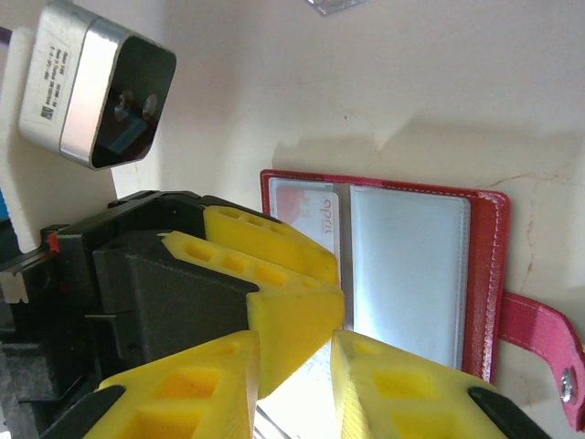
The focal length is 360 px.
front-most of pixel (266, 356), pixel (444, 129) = pixel (266, 356)
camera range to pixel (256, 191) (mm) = 266
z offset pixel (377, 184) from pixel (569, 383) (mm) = 50
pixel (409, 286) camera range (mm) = 164
